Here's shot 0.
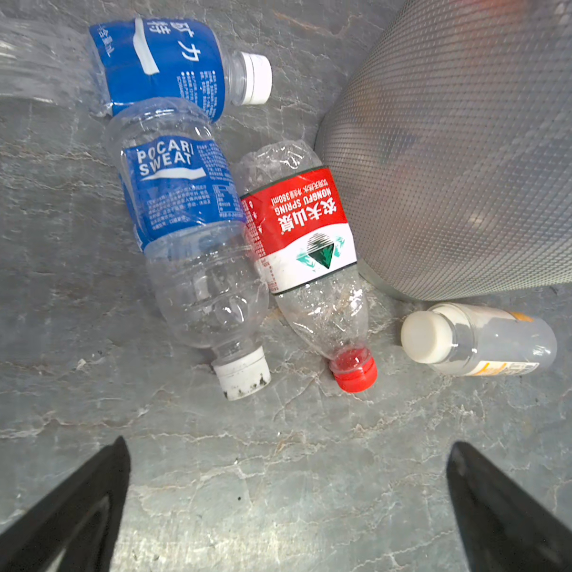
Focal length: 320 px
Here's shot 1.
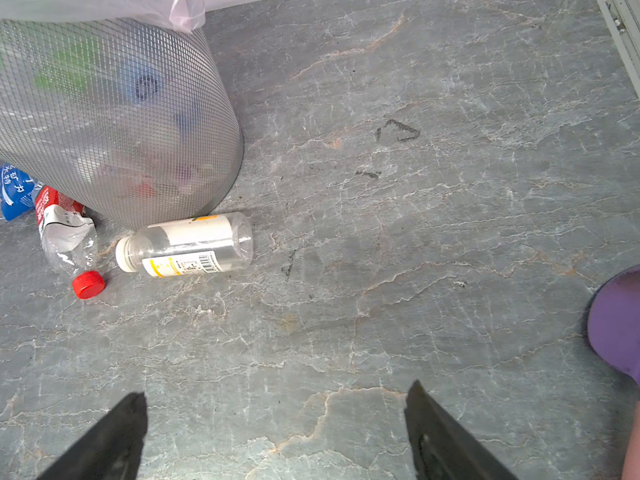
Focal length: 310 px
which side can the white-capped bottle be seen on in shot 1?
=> left
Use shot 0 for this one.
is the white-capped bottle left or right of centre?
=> right
